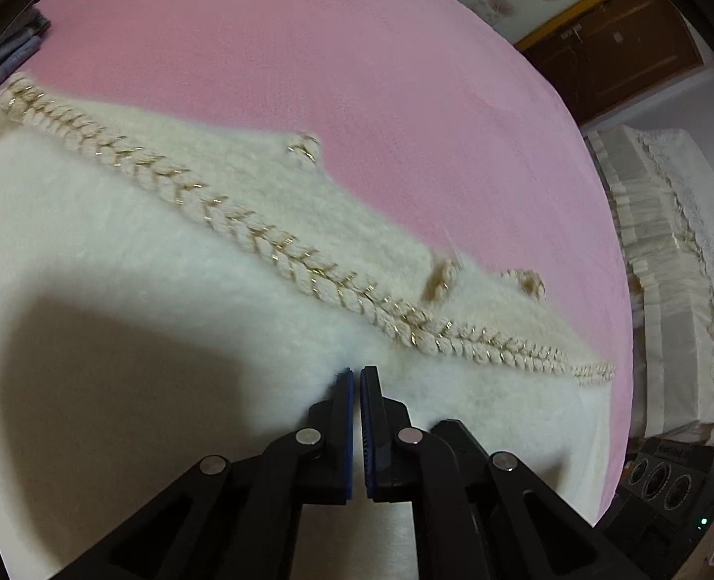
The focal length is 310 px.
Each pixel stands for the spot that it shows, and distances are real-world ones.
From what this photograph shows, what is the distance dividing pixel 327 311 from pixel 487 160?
188 millimetres

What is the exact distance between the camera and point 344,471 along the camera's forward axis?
69mm

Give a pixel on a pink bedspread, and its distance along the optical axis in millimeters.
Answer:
[299, 63], 142 millimeters

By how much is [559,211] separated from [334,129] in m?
0.27

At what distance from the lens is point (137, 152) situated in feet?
0.29

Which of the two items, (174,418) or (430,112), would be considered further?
(430,112)

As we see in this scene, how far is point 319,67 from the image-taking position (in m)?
0.15

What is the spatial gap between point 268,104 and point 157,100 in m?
0.06

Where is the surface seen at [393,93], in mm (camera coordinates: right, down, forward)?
(25, -134, 176)

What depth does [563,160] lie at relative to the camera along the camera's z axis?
14.86 inches

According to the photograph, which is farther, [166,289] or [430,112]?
[430,112]

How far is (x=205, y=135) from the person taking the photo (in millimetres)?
106

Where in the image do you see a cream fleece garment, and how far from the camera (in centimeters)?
(175, 311), 9.2 centimeters

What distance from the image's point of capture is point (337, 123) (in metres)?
0.14

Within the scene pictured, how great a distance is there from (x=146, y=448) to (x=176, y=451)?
11 mm

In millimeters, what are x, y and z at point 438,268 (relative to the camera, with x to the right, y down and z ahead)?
(39, -10, 143)

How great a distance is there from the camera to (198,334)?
0.307 feet

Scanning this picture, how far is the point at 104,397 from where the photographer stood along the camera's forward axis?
0.241ft

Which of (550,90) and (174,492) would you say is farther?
(550,90)
